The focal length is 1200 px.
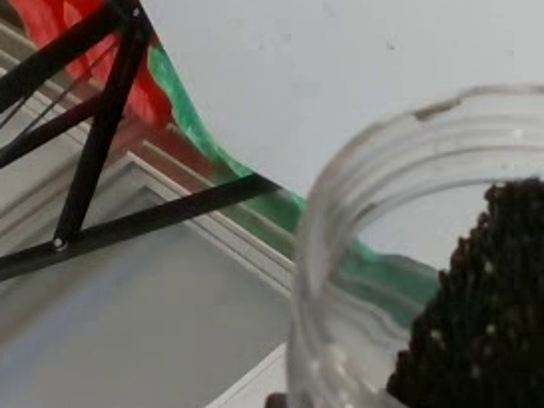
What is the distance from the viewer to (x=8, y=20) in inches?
56.56

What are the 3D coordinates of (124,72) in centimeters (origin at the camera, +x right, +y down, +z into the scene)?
(-10.5, -9.4, 86.3)

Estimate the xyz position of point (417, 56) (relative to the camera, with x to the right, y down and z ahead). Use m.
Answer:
(0.060, -0.061, 0.500)

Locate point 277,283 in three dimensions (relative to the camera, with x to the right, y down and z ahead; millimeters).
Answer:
(5, 62, 930)

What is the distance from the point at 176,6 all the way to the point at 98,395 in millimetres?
388

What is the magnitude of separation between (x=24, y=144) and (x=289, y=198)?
23.8cm

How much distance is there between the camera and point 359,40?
0.533 m

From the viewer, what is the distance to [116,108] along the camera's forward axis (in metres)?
0.845

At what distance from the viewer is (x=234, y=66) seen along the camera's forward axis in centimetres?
67.6

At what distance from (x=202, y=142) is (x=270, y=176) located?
0.858ft

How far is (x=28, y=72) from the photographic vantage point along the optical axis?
85.8cm

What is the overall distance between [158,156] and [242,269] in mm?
138

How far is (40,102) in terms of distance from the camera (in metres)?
1.219

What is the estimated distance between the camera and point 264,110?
26.69 inches

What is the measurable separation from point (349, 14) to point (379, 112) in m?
0.056

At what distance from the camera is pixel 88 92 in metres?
1.171

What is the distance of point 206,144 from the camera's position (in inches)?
39.01

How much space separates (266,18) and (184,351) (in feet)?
1.384
